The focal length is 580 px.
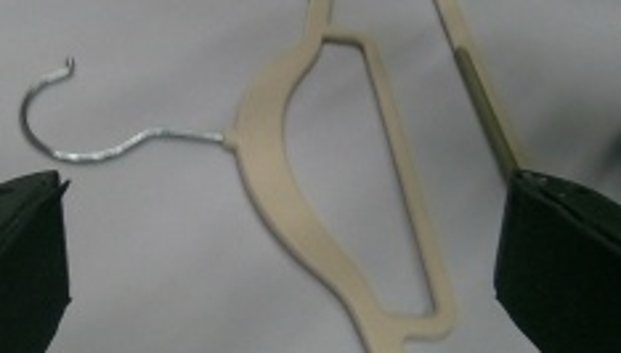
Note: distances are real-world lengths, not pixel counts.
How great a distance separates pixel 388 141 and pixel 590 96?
124 millimetres

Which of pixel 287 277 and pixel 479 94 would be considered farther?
pixel 479 94

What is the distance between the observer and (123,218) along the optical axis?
0.19 metres

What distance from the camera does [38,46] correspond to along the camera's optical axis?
22.5cm

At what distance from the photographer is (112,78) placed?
22.5cm

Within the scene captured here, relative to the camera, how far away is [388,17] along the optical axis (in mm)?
305

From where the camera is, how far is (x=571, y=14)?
1.168 feet

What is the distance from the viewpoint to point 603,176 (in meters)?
0.27

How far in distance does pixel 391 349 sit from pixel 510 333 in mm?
45

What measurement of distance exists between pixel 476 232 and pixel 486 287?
24mm

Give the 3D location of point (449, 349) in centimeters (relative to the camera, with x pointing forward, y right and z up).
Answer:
(19.1, 4.3, -5.4)

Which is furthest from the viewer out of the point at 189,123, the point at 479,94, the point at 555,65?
the point at 555,65

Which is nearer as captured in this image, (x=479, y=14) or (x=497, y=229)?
(x=497, y=229)

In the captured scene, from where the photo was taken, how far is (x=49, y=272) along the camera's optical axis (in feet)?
0.27

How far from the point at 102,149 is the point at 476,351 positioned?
0.14 meters

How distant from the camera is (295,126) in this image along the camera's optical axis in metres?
0.24

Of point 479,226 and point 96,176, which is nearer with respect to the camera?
point 96,176

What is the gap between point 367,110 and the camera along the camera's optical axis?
254 mm

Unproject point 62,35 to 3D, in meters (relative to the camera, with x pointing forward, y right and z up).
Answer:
(0.232, -0.106, 0.060)

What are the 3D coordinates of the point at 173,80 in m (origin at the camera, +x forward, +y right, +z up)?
(0.234, -0.057, 0.040)

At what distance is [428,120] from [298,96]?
0.06 metres

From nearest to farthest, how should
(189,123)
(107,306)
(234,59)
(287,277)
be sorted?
(107,306) < (287,277) < (189,123) < (234,59)

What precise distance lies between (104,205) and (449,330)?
0.12 m
